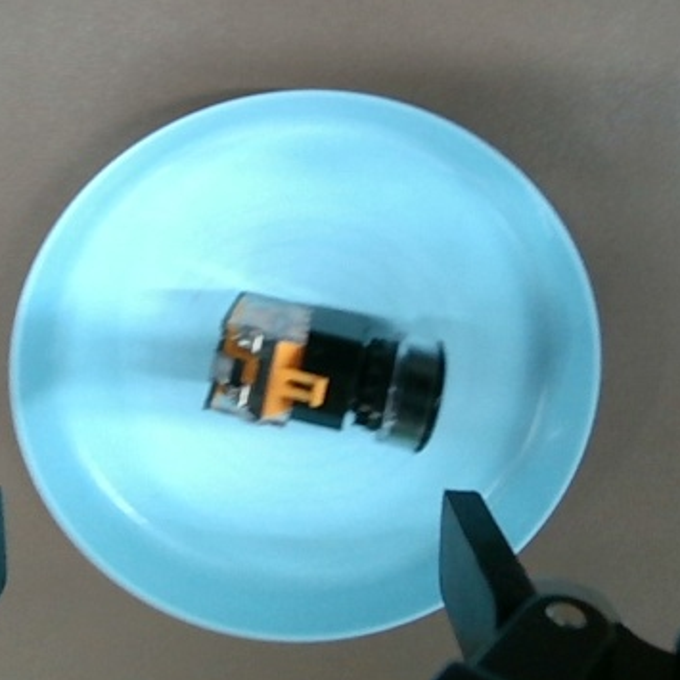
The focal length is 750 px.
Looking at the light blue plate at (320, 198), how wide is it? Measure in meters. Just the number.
0.185
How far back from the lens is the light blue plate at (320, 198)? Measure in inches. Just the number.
9.3
